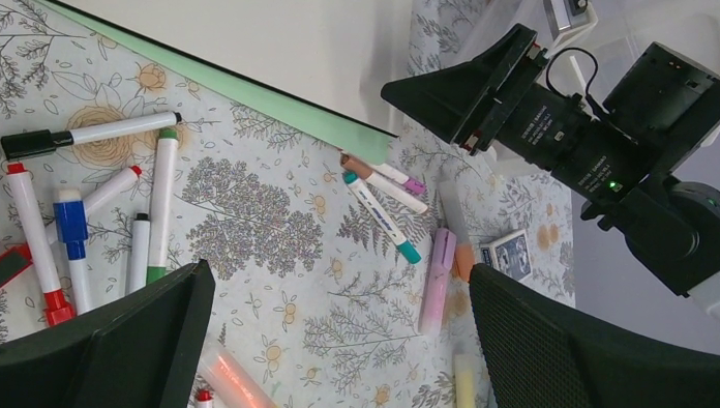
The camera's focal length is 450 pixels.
Query: What's the z-distance of the surface at <577, 205> from the camera? Reply in plain English.
Result: It's about 81.6cm away.
Query: Camera distance of the surface at <80, 115>? Reply in plain English.
Result: Somewhere near 26.9cm.
Query: From where this photo was taken, how far away is the surface at <58, 56>? Reply in plain English.
Result: The surface at <58, 56> sits about 26.5cm away.
Query: How far from the surface at <652, 319> is the surface at <422, 109>? Reply in plain English.
Result: Roughly 61.6cm in a straight line.
Query: Quick one: depth of the surface at <455, 114>? Reply in plain English.
Result: Approximately 35.9cm.
Query: Is the surface at <422, 109> at a shallower depth than the surface at <575, 355>?
Result: no
Query: If I'm looking through this camera, how far away is the surface at <652, 319>? Reply in plain English.
Result: Roughly 72.9cm.
